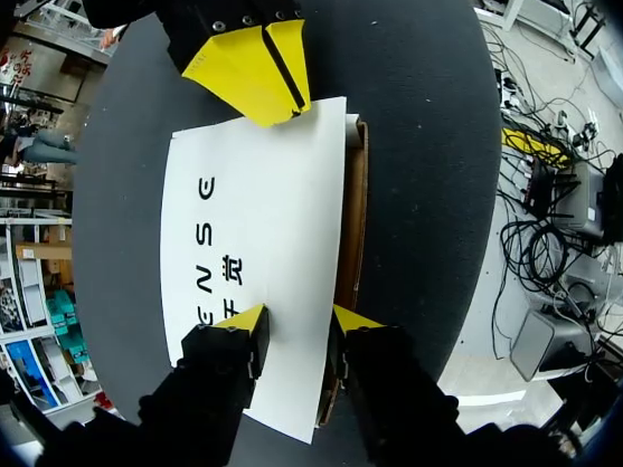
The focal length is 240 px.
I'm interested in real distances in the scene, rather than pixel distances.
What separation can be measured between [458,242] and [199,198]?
0.161m

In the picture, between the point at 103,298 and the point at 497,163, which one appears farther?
the point at 103,298

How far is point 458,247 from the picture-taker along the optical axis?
0.131m

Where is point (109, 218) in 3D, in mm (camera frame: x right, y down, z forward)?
(-286, -17, 244)

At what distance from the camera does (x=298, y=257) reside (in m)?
0.100

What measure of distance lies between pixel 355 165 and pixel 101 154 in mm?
398

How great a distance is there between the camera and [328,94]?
148 millimetres

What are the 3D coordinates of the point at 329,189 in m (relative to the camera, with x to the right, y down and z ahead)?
(0.007, -0.018, 0.094)

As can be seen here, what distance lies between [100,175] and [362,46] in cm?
40.0

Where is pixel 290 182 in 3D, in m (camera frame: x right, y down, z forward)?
(-0.009, -0.022, 0.101)

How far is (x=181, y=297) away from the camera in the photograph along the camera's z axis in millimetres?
137

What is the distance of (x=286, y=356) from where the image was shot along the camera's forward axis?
10.4 cm

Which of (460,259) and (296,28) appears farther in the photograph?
(460,259)

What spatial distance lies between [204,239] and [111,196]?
25.4 centimetres

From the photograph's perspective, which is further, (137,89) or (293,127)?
(137,89)

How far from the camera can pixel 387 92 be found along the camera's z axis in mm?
136

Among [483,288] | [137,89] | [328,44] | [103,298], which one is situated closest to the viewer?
[328,44]

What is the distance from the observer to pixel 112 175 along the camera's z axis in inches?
9.41

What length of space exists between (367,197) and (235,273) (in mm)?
91

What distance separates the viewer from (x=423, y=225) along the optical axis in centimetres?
13.7

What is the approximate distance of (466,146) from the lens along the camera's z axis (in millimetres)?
125

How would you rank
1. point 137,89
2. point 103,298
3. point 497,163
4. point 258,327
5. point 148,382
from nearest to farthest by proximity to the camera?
1. point 258,327
2. point 497,163
3. point 137,89
4. point 148,382
5. point 103,298

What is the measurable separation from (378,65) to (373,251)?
0.135 m
